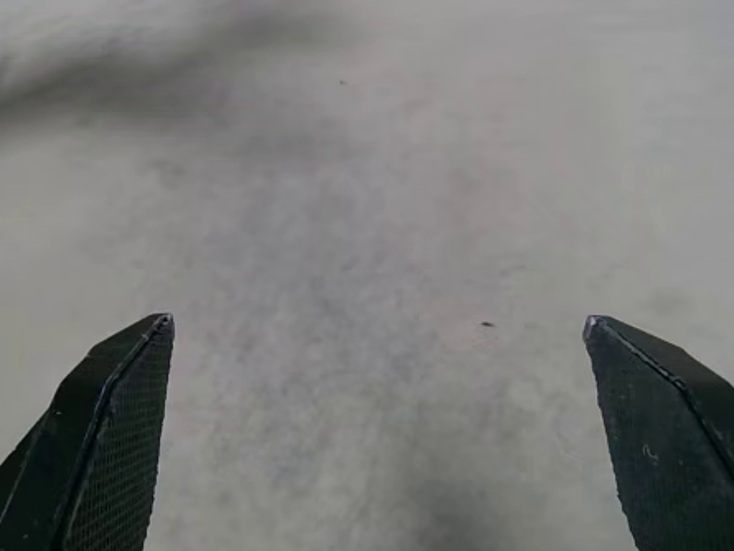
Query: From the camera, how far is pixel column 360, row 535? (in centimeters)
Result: About 14.0 centimeters.
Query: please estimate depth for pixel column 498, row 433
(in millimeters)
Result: About 147 millimeters.
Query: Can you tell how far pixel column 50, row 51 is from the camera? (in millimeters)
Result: About 317 millimeters.
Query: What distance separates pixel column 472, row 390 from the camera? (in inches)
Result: About 6.1 inches.
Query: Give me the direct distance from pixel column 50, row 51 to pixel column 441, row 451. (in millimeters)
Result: About 291 millimeters.
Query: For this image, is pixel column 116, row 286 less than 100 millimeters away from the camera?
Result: No.
